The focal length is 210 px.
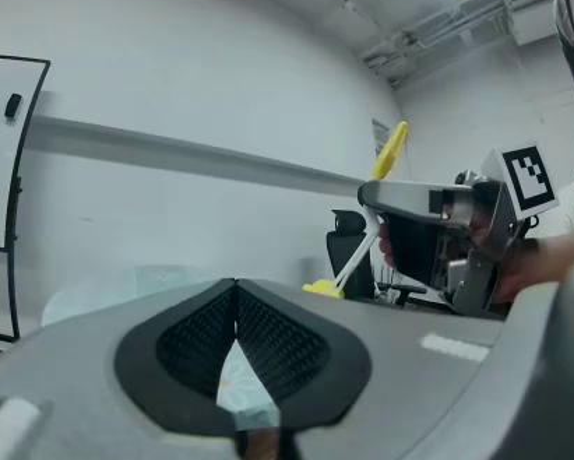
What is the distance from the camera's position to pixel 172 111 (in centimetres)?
102.0

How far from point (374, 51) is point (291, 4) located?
1.362 m

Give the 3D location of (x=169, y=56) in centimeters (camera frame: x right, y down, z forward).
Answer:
(-74.2, -113.7, 93.7)

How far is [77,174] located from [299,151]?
165.3cm

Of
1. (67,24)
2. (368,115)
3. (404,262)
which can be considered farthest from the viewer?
(368,115)

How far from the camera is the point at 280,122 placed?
5.111ft

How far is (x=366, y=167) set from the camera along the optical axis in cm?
239.8

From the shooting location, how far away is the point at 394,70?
2.676 metres

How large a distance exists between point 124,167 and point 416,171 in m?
3.722

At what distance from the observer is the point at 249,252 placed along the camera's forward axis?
1651 mm

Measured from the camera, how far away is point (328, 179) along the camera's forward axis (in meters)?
2.215

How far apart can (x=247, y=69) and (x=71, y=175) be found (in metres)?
1.508

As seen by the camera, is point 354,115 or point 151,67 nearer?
point 151,67

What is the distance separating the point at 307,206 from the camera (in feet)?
6.647

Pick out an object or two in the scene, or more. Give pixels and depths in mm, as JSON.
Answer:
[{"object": "brush", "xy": [387, 154], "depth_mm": 215}]

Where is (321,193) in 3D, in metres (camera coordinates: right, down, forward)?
(0.358, -0.357, 2.148)

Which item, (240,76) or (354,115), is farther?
(354,115)

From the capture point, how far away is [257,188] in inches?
65.24
